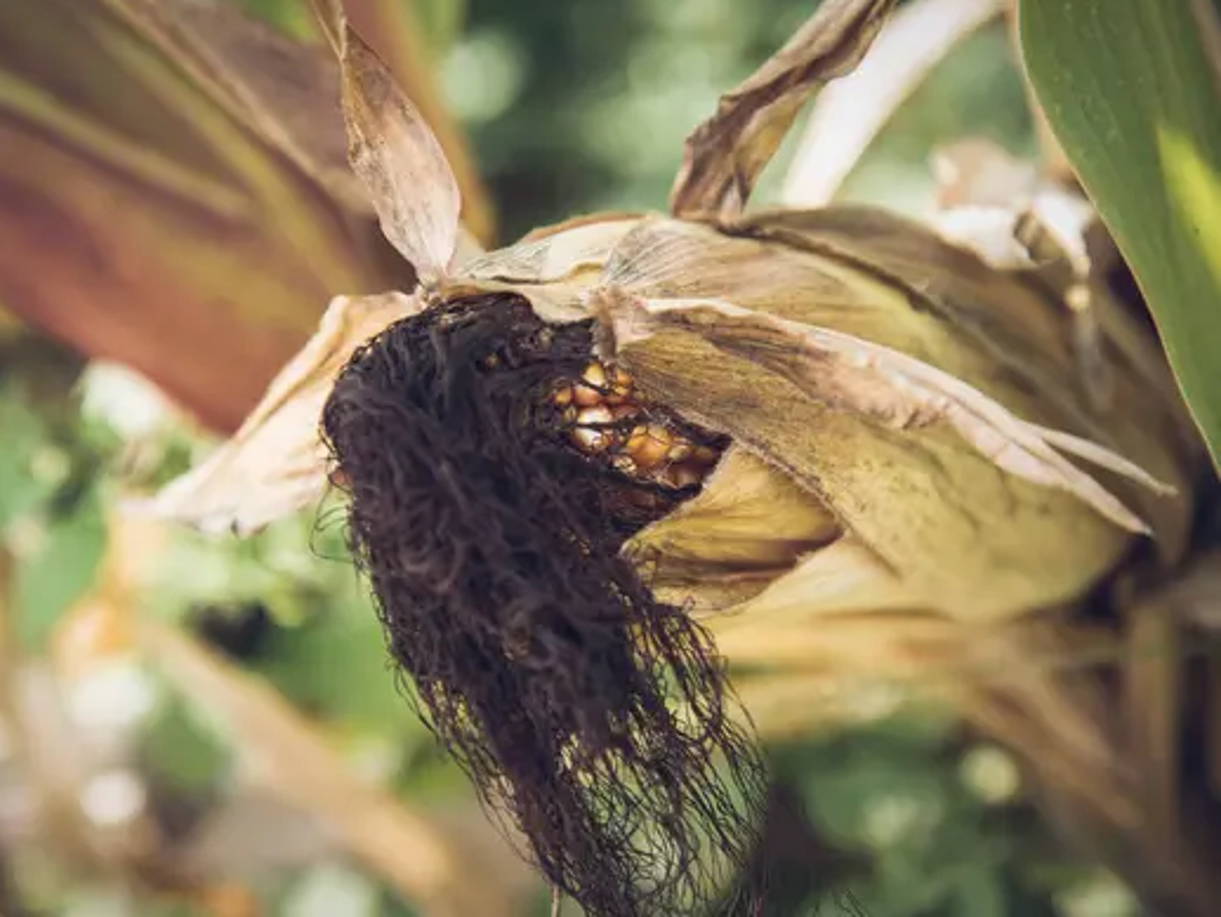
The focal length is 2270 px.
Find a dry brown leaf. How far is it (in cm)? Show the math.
Position in the image: (892, 394)
Opposite edges: (632, 305), (1170, 489)
Span in pixels = sqrt((1170 - 632)^2 + (489 - 305)^2) = 569 px
Real span: about 9.1 cm
Distance from the camera = focal length * real span / span in pixels = 2270 * 9.1 / 569 = 36.3 cm
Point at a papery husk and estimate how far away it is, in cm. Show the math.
Position in the image: (842, 434)
Opposite edges: (474, 265), (1182, 548)
Span in pixels = sqrt((1182 - 474)^2 + (548 - 265)^2) = 762 px
Real span: about 13.6 cm
Distance from the camera = focal length * real span / span in pixels = 2270 * 13.6 / 762 = 40.5 cm
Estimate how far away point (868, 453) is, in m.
0.393
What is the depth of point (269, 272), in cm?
54.0
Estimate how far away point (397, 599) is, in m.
0.378
